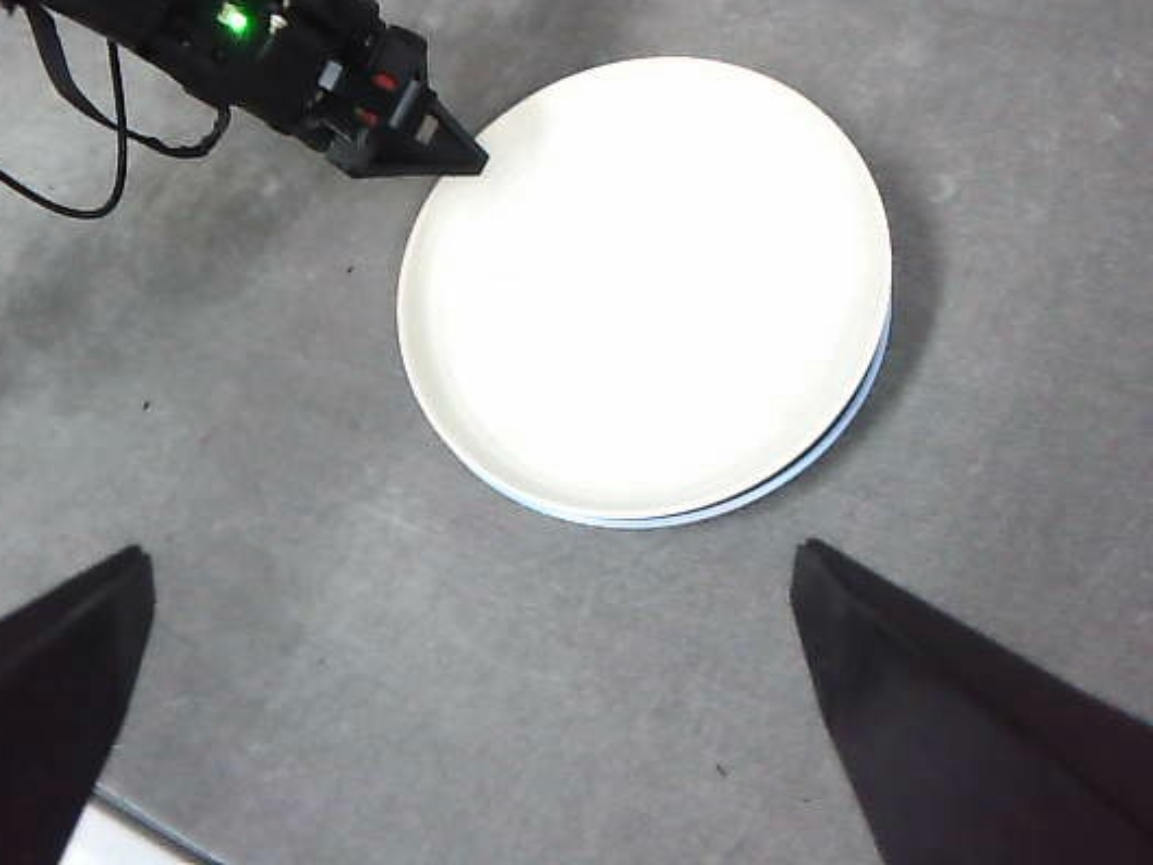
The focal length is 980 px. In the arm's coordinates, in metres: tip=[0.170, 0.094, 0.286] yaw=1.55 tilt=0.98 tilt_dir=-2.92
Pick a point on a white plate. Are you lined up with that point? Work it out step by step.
White plate: at (641, 288)
Going straight down, the gripper lands at: (725, 829)
Error right in the image ≈ -0.006 m
Error up in the image ≈ 0.212 m
Image right, in the arm's axes = (cos(yaw), sin(yaw)) = (cos(1.55), sin(1.55)) = (0.021, 1.000)
Image up, in the arm's axes = (-sin(yaw), cos(yaw)) = (-1.000, 0.021)
Move = error right · image right + error up · image up = -0.006 · (0.021, 1.000) + 0.212 · (-1.000, 0.021) = (-0.212, -0.002) m
Goal = tip + move = (0.170, 0.094) + (-0.212, -0.002) = (-0.042, 0.092) m
Distance to move = √((-0.212)² + (-0.002)²) = 0.212 m
Lined up (within 0.02 m)? 0.212 ≥ 0.02, so no
